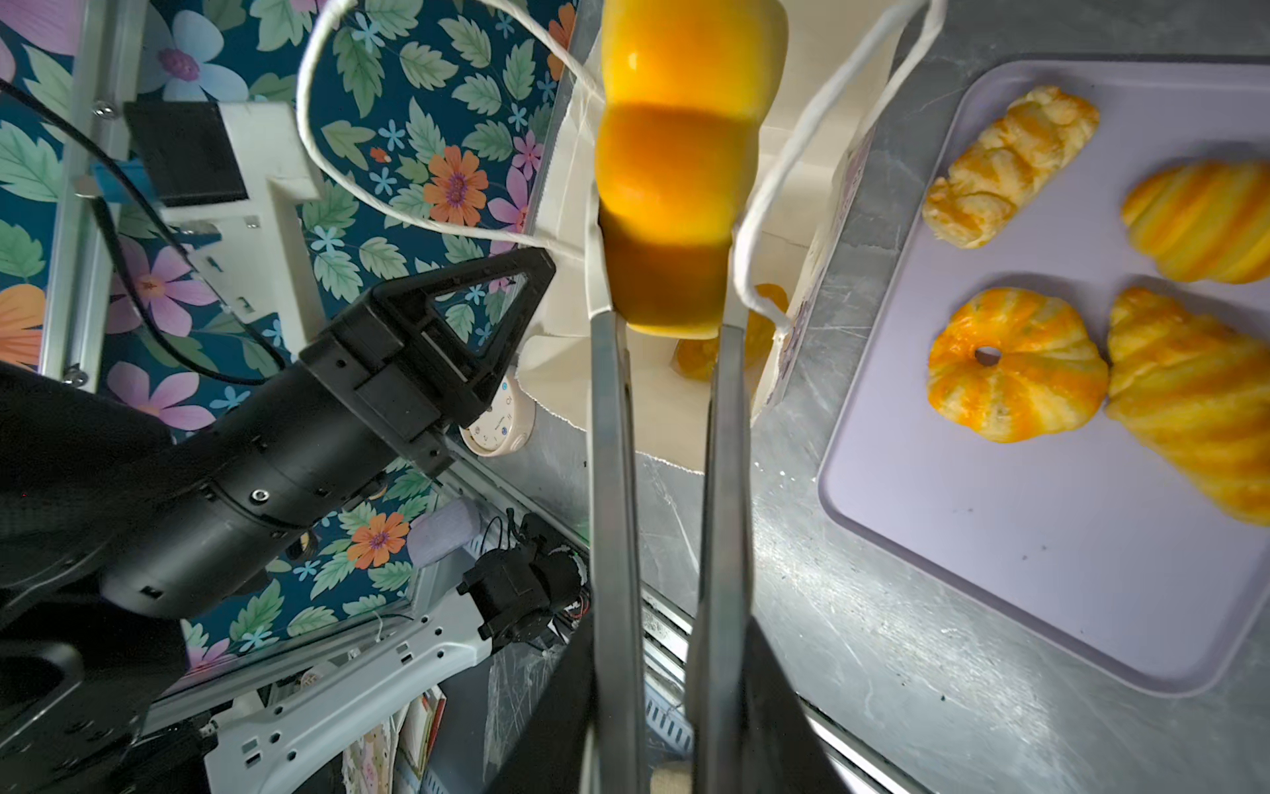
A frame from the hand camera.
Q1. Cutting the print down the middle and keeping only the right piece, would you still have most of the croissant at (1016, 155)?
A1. yes

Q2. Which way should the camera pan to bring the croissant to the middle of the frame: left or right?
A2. right

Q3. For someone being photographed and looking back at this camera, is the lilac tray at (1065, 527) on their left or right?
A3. left

